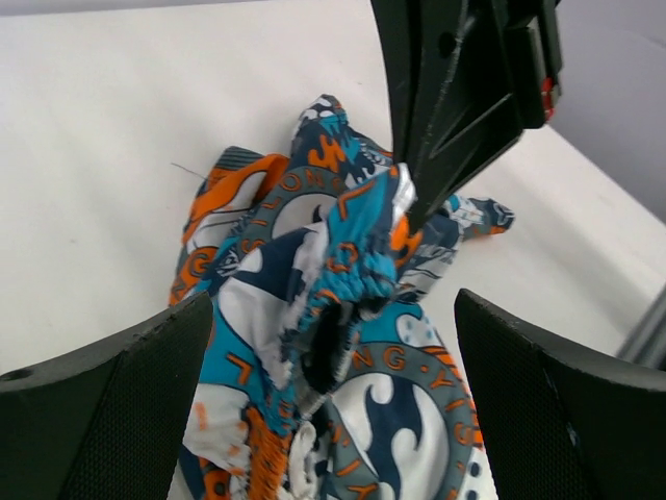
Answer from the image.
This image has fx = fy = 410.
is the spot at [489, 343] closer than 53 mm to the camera no
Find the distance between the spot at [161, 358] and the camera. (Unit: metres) 0.110 m
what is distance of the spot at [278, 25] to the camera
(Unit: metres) 0.609 m
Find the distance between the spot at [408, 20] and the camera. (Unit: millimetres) 177 mm
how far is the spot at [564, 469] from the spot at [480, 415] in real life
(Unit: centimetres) 4.7 cm
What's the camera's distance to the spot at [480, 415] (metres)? 0.127 m
